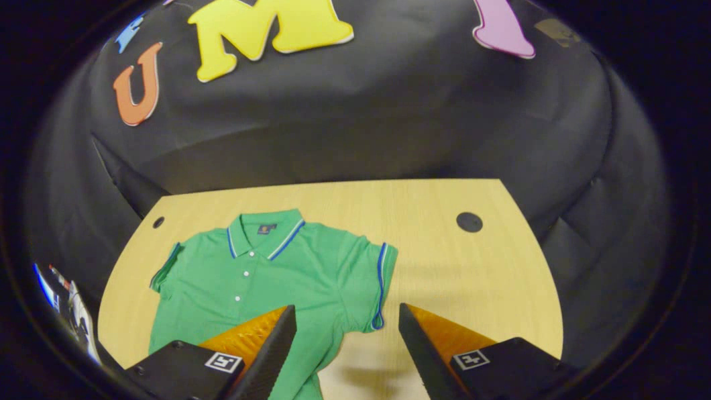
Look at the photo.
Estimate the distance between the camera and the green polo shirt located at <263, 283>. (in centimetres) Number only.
29.4
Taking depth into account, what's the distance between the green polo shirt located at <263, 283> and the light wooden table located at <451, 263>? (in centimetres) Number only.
30.2
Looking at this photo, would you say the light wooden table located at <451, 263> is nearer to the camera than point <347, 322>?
no
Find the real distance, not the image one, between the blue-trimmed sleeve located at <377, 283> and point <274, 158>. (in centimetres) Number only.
37.0
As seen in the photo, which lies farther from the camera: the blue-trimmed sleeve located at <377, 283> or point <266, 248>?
point <266, 248>
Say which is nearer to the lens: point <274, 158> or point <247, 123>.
point <247, 123>
